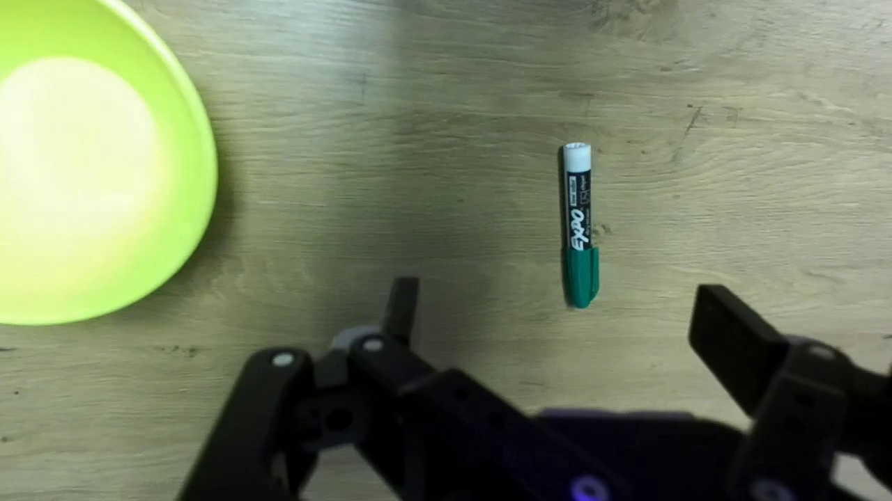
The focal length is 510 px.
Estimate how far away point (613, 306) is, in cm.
41.3
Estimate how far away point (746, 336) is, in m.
0.130
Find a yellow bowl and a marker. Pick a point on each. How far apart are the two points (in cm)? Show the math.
Yellow bowl: at (109, 152), depth ~ 29.7 cm
Marker: at (583, 282), depth ~ 37.4 cm
Offset in the image plane ~ 30.6 cm
Depth offset = 37.4 - 29.7 = 7.7 cm
Distance = sqrt(offset in the image plane**2 + depth offset**2) = sqrt(30.6**2 + 7.7**2) = 31.6 cm
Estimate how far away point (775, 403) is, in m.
0.091
